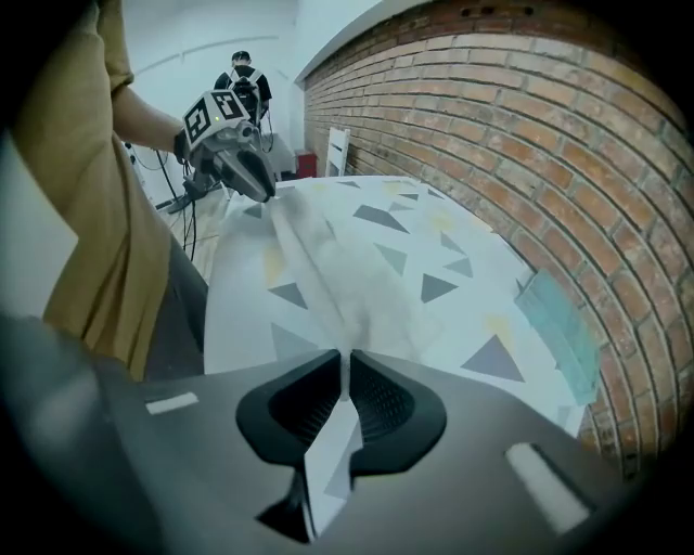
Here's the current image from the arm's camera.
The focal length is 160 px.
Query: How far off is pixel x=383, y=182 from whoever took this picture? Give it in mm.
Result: About 459 mm
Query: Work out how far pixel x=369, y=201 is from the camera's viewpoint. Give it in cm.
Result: About 36.1 cm
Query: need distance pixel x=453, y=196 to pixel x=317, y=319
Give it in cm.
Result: About 51.6 cm
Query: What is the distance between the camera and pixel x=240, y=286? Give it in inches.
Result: About 7.1 in
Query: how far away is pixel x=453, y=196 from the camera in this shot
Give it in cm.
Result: About 42.3 cm
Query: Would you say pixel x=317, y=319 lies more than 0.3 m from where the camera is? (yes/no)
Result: No
